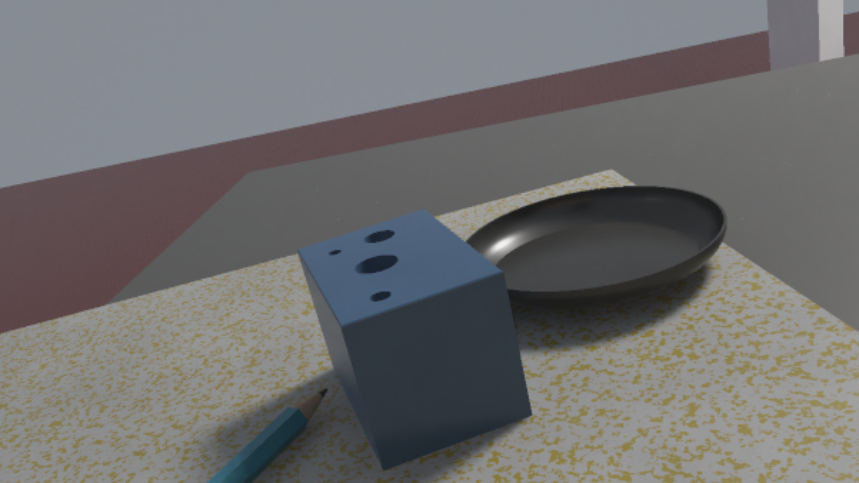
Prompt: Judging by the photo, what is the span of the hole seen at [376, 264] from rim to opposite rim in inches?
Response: 0.6

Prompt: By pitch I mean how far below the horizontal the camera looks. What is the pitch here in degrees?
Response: 20

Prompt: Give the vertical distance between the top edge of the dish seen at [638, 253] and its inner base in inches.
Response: 0.5

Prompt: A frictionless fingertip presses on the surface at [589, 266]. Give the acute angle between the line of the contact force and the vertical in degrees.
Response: 0

